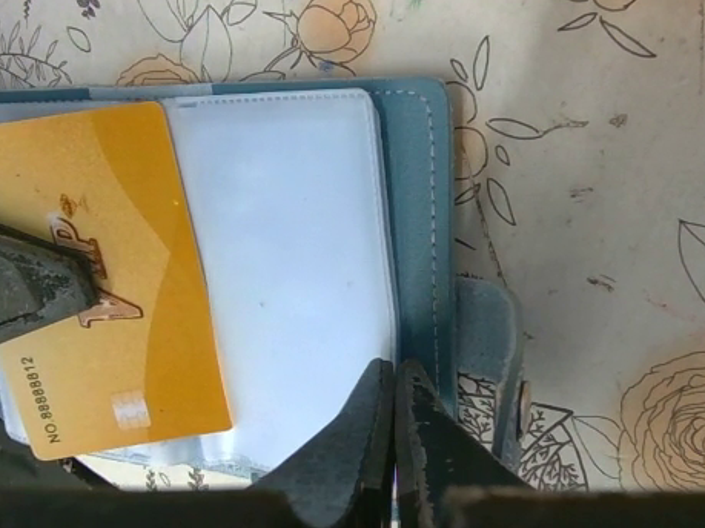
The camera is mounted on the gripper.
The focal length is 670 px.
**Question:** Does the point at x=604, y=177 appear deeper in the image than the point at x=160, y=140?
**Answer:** no

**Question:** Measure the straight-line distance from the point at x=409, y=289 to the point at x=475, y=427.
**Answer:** 1.4 inches

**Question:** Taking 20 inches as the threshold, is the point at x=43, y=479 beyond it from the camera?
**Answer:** no

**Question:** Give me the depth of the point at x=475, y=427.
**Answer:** Looks like 5.7 inches.

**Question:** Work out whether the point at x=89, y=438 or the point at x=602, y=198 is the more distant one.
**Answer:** I'd go with the point at x=89, y=438.

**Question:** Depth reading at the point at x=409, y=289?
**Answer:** I'd say 5.5 inches.

